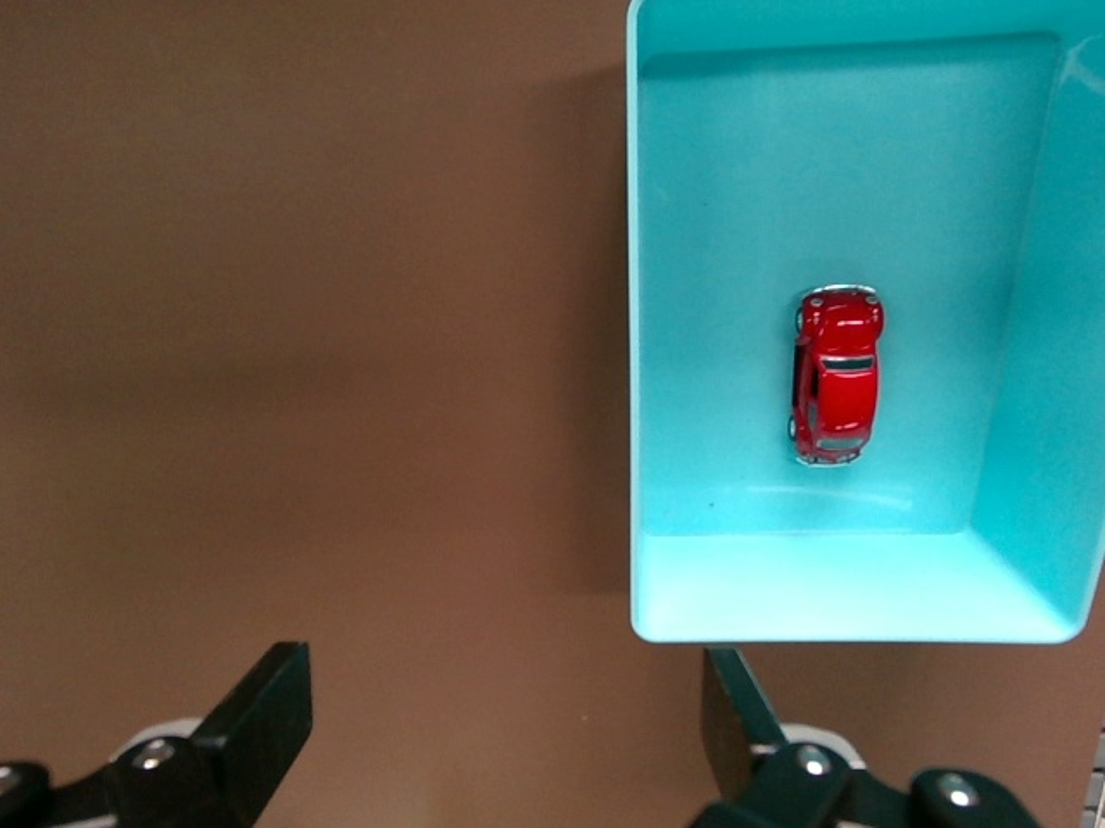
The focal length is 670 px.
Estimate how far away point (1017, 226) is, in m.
0.381
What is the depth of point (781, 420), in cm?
43.2
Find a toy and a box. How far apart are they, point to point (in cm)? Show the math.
Toy: pixel (838, 373), depth ≈ 38.5 cm
Box: pixel (691, 595), depth ≈ 40.2 cm
Gap in the image plane ≈ 15.6 cm
Depth gap = 40.2 - 38.5 = 1.7 cm
Straight-line distance = √(gap in the image plane² + depth gap²) = √(15.6² + 1.7²) = 15.7 cm
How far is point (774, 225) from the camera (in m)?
0.388
